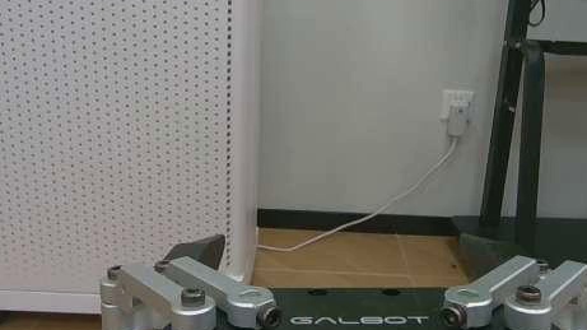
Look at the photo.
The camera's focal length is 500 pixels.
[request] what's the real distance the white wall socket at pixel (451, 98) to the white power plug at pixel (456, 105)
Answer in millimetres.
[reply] 23 mm.
